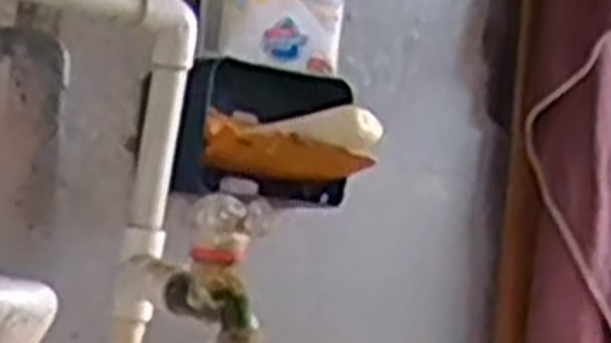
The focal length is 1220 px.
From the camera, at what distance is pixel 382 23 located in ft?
3.188

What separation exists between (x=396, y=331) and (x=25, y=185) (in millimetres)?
343

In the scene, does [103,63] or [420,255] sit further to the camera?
[420,255]

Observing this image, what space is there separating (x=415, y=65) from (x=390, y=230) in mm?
134

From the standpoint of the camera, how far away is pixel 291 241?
3.003 feet

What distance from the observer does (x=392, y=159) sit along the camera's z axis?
38.09 inches

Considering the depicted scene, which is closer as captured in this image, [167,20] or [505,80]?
[167,20]

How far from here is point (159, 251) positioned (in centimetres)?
73.4

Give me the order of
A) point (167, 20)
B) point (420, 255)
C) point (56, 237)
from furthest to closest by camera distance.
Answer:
point (420, 255) > point (56, 237) > point (167, 20)

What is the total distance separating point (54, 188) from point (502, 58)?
0.428m

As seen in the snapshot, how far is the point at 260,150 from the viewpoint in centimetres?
79.7

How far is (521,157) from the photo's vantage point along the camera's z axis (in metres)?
1.040

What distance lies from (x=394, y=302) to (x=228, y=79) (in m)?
0.237

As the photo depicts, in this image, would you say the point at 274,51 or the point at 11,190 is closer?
the point at 11,190

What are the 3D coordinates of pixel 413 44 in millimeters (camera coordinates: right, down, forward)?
(85, -101, 979)

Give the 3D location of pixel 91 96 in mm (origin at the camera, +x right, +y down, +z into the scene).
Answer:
(-145, -51, 820)

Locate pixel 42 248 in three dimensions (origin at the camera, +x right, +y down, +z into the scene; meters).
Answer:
(-0.173, 0.050, 0.791)

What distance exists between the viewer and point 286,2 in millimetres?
849

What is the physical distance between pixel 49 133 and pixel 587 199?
472mm

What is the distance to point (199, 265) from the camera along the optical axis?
2.085 feet

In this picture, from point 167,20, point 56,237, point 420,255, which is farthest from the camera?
point 420,255

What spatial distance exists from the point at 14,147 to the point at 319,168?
204 mm

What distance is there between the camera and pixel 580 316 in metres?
1.022
